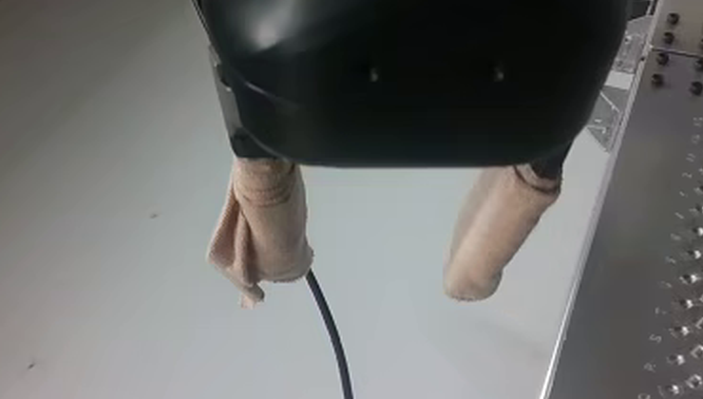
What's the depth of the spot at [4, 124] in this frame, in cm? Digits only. 157.6
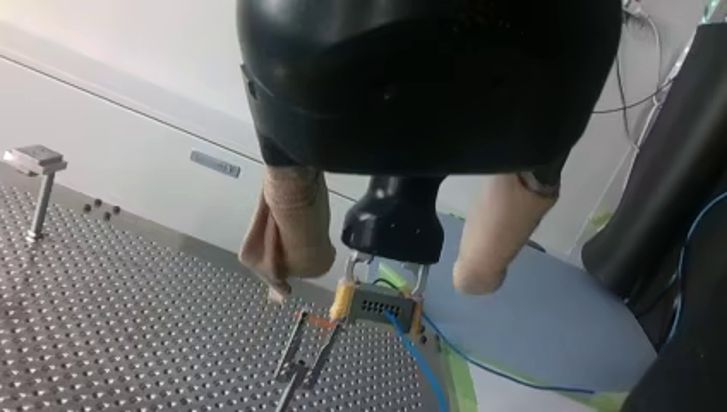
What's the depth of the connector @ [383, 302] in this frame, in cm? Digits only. 35.5
